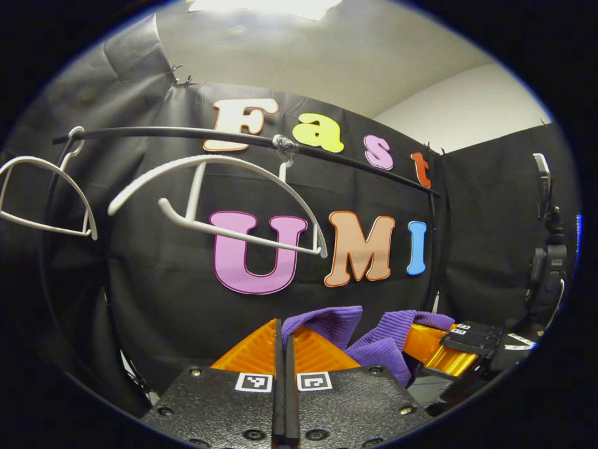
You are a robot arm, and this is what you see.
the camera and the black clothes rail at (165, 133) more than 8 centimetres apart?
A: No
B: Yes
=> B
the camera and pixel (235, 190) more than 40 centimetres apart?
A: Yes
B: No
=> A
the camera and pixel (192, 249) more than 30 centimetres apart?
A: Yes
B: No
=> A
